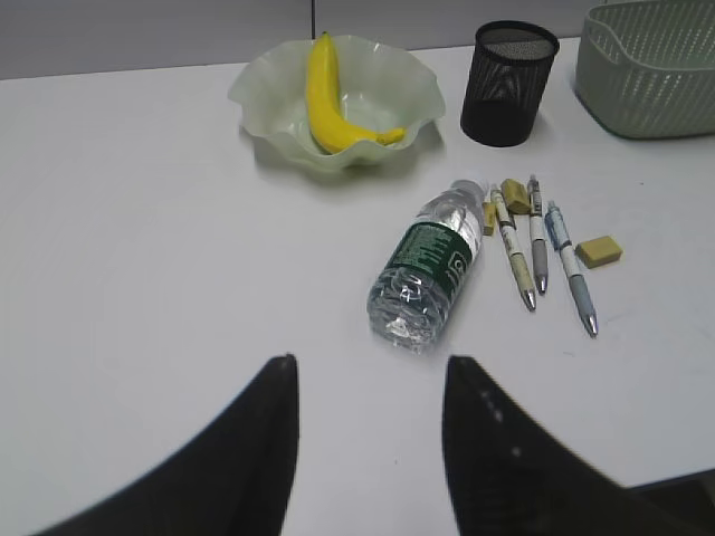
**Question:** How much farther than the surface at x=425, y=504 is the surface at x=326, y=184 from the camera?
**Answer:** 7.7 inches.

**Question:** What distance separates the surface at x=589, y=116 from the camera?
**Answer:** 24.6 inches.

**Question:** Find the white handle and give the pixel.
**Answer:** Can't see any white handle.

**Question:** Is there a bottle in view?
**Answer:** Yes.

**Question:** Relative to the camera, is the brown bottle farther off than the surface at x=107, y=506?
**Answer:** Brown bottle not visible.

